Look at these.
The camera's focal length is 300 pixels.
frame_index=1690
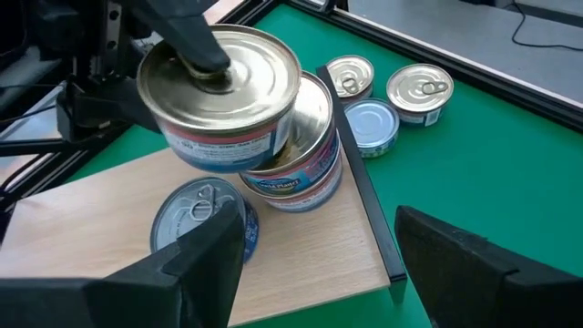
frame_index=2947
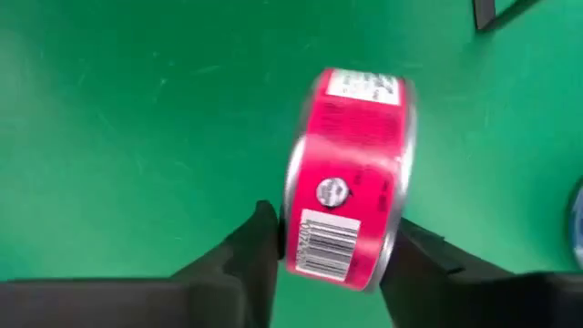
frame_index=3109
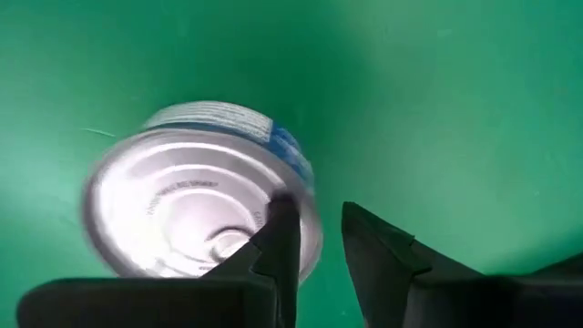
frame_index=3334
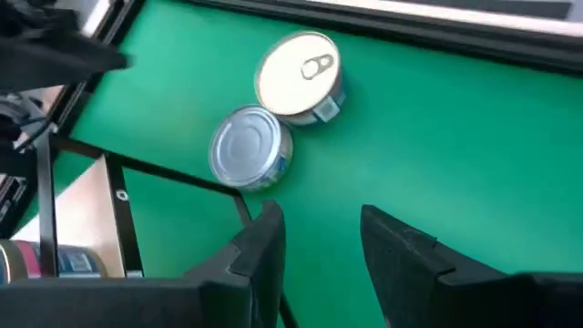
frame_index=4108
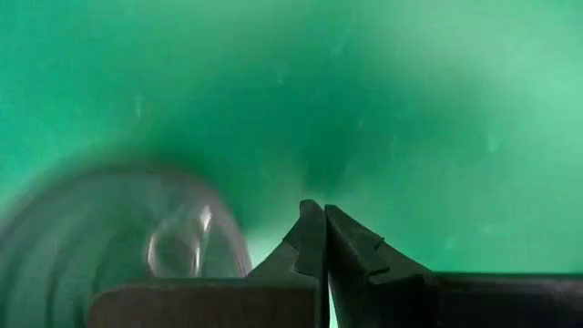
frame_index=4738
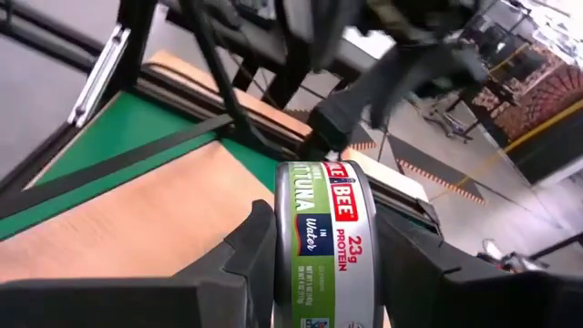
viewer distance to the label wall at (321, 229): 9.6 cm
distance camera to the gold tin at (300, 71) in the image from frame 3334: 28.4 cm
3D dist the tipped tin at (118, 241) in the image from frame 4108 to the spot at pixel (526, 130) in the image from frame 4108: 15.2 cm
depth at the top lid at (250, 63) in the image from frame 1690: 16.2 cm
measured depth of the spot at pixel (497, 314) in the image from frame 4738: 4.7 cm
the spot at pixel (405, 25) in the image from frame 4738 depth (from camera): 21.9 cm
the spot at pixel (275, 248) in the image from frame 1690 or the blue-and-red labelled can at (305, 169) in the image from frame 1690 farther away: The spot at pixel (275, 248) in the image from frame 1690
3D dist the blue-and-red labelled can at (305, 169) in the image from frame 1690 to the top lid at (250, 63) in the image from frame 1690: 7.2 cm
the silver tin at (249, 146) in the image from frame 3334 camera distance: 29.7 cm
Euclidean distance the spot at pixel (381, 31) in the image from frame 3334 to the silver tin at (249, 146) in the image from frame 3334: 17.4 cm
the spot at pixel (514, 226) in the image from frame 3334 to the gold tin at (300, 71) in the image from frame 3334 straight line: 21.4 cm
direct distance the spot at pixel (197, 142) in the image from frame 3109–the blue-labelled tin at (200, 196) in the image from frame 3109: 2.2 cm
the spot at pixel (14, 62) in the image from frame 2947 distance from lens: 18.0 cm
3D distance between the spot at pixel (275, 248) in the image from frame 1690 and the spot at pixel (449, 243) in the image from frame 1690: 18.3 cm
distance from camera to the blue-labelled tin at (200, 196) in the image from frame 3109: 11.2 cm
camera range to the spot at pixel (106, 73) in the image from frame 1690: 19.5 cm
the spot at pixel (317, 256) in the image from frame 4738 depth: 9.2 cm
